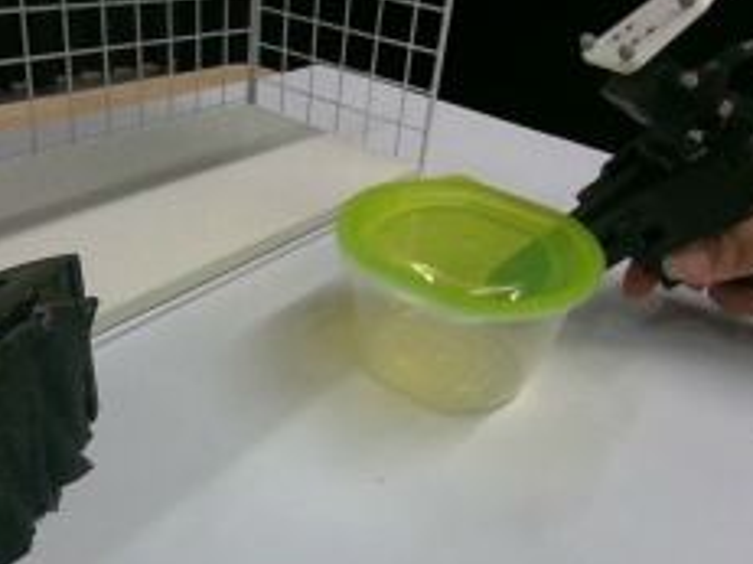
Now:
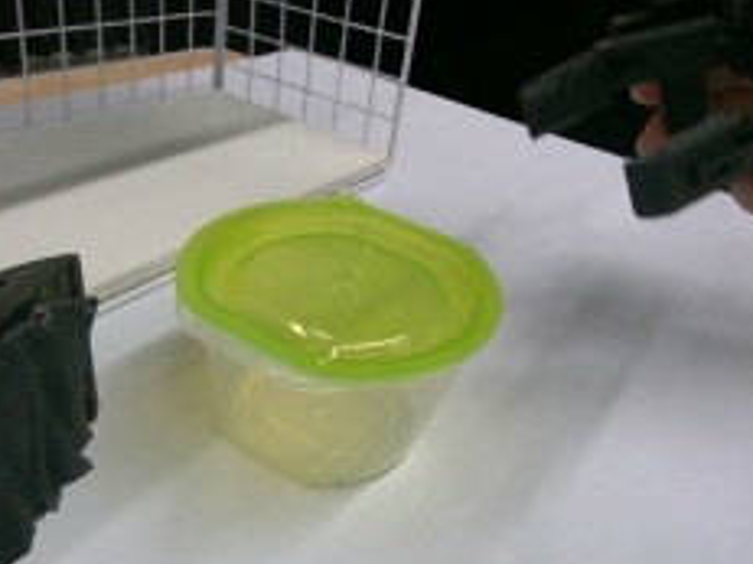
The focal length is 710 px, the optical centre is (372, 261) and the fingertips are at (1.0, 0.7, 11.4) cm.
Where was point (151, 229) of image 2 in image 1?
[192, 239]
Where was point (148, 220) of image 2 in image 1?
[188, 230]
